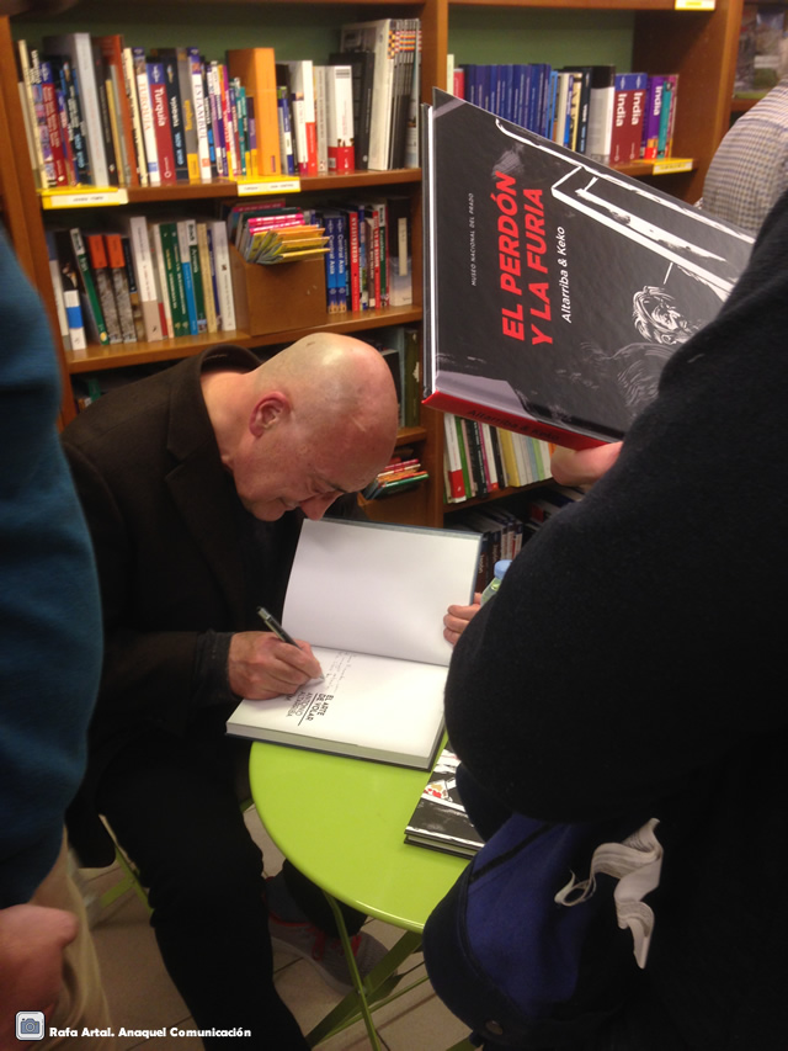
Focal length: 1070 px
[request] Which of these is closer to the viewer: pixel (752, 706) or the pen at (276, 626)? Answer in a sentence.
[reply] Pixel (752, 706) is closer.
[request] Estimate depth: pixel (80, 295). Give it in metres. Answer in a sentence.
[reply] Its depth is about 2.18 m.
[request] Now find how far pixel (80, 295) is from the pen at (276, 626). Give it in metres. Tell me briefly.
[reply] roughly 1.02 m
